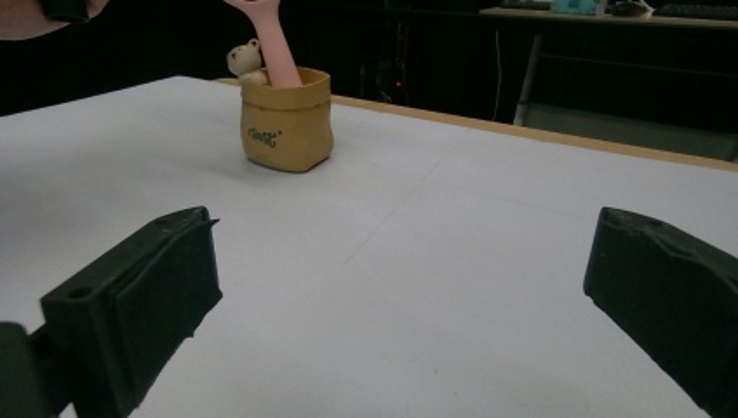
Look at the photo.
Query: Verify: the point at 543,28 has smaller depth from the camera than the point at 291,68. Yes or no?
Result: No.
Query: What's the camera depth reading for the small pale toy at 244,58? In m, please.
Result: 0.303
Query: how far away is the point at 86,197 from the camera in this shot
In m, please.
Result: 0.298
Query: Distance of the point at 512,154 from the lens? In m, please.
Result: 0.376
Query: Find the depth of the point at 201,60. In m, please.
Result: 1.402
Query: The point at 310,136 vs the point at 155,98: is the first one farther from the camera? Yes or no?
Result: No.
